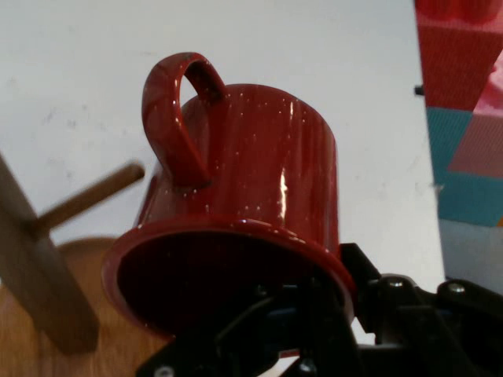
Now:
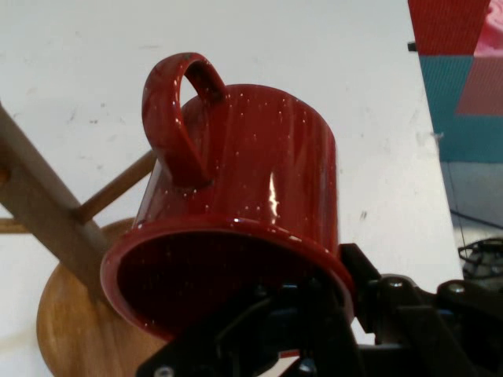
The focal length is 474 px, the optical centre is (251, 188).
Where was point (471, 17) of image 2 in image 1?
[475, 73]
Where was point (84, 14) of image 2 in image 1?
[80, 13]
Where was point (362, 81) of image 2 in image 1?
[364, 120]
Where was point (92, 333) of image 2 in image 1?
[28, 364]
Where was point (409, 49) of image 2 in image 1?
[416, 93]
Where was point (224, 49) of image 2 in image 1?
[222, 68]
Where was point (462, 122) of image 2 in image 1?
[453, 178]
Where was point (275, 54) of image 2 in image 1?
[275, 81]
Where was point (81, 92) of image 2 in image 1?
[63, 92]
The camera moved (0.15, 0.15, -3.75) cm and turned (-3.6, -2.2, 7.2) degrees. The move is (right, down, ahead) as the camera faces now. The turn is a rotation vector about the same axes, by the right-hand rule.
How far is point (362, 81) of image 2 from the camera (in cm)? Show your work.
Same point in image 1: (364, 120)
Lens distortion: small
Without the rotation = (364, 120) rotated by (3.6, 2.2, -7.2) degrees = (373, 73)
Disparity in x = 373 - 362 = 11 px
Pixels from centre = 373 - 251 = 122 px
Depth = (focal length * move right - pixels from centre * move ahead) / disparity = (474 * 0.15 - 122 * (-3.75)) / 11 = (71.1 - (-457.5)) / 11 = 528.6 / 11 = 48.1 cm
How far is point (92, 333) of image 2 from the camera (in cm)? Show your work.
Same point in image 1: (28, 364)
Lens distortion: small
Without the rotation = (28, 364) rotated by (3.6, 2.2, -7.2) degrees = (75, 353)
Disparity in y = 353 - 333 = 20 px
Pixels from centre = 353 - 188 = 165 px
Depth = (focal length * move down - pixels from centre * move ahead) / disparity = (474 * 0.15 - 165 * (-3.75)) / 20 = (71.1 - (-618.75)) / 20 = 689.85 / 20 = 34.5 cm
